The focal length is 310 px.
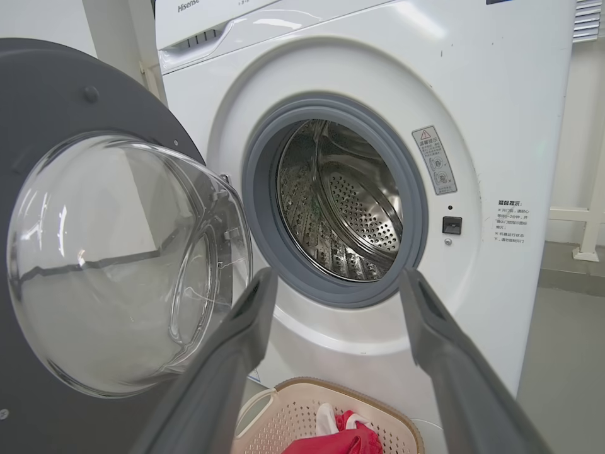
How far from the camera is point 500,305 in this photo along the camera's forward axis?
33.1 centimetres

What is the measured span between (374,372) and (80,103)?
508mm

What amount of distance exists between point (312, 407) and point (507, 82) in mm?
578

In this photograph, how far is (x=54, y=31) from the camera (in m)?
1.34

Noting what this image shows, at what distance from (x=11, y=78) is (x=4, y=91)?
13 mm

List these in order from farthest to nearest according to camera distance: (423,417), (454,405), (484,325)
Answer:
1. (423,417)
2. (484,325)
3. (454,405)

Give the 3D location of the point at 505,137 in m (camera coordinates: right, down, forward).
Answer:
(0.195, -0.087, 0.287)

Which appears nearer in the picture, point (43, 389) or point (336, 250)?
point (43, 389)

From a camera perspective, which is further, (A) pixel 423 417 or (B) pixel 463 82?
(A) pixel 423 417

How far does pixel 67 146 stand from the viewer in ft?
0.95

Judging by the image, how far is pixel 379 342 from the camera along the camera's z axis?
1.558 feet

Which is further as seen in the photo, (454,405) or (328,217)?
(328,217)

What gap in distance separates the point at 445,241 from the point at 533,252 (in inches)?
3.68

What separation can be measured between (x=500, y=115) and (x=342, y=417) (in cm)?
50.8

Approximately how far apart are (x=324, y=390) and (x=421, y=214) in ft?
1.23

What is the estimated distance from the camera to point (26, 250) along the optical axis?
0.814ft

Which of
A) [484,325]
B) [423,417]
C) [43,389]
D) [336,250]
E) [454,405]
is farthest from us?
[336,250]

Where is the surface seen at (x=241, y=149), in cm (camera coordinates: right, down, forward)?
(-10.1, -12.8, 53.5)

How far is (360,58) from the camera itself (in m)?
0.36

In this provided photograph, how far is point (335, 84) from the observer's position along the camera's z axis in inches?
15.61

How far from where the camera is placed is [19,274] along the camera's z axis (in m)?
0.24

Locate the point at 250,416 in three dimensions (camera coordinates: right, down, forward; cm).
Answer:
(-9.2, 33.1, 51.9)

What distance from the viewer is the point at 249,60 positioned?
44.8cm
